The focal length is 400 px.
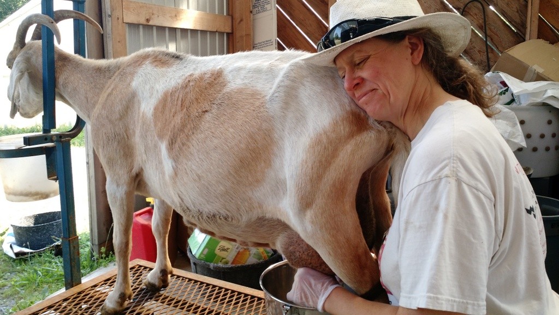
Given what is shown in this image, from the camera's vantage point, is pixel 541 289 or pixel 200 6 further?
pixel 200 6

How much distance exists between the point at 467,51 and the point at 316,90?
4601 mm

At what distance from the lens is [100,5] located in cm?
389

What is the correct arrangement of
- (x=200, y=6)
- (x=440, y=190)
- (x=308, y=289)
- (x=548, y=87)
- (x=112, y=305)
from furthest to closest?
1. (x=200, y=6)
2. (x=548, y=87)
3. (x=112, y=305)
4. (x=308, y=289)
5. (x=440, y=190)

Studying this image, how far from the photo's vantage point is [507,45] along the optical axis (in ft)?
17.3

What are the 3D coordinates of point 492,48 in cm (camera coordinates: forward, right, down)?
(531, 284, -145)

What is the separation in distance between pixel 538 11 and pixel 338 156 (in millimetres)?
4771

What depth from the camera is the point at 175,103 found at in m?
2.11

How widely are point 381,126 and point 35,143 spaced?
213 centimetres

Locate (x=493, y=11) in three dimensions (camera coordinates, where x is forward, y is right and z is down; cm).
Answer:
(521, 280, -191)

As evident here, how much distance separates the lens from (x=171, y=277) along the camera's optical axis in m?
3.06

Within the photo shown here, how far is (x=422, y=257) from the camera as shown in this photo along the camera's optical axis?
1.08 m

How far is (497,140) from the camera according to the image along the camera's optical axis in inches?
48.2

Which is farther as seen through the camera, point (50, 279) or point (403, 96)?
point (50, 279)

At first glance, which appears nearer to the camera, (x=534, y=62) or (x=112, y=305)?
(x=112, y=305)

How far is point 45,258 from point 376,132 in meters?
4.03

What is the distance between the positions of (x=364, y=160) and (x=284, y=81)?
0.50m

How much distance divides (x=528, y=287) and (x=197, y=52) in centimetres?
444

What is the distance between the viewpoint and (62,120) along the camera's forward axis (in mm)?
5320

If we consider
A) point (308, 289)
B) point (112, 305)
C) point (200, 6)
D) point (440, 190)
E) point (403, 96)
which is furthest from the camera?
point (200, 6)

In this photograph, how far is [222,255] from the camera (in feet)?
11.7

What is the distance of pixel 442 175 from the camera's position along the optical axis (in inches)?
42.2

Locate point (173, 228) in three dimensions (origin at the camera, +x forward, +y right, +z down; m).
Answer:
(4.44, -1.18, 0.79)
